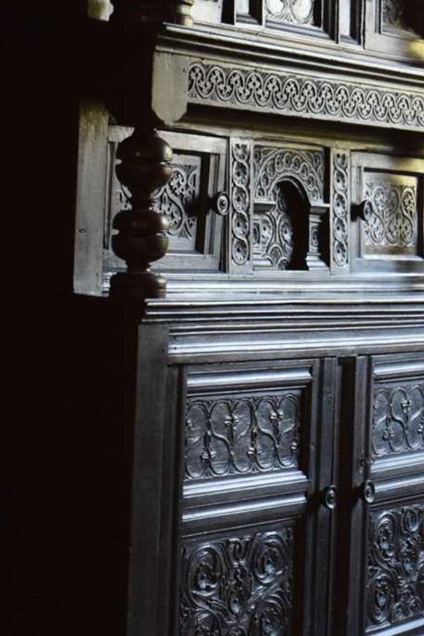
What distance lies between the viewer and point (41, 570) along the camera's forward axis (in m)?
3.76

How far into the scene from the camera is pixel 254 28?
13.7ft

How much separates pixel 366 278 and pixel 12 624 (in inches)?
56.2

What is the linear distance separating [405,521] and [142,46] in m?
1.59

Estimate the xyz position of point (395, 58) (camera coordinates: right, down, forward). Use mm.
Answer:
(501, -711, 4638)

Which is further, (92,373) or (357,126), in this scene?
(357,126)

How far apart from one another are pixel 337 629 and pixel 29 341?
114 cm

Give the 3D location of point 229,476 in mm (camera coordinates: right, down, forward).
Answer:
(39, 362, 3890)

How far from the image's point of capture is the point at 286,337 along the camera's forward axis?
4.00m

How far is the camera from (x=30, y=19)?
3.80 m

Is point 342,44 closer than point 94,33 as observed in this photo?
No

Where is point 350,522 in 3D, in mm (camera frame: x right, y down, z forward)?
(349, 514, 4276)

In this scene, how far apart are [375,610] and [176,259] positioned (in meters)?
1.10

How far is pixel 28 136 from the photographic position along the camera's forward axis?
12.6 ft

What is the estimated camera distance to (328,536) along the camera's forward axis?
13.8 ft

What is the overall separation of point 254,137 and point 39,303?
814 millimetres

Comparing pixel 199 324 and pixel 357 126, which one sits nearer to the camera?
pixel 199 324

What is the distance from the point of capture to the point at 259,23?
4.22m

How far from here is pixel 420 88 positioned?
175 inches

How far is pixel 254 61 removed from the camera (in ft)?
12.6

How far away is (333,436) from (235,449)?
1.28 ft
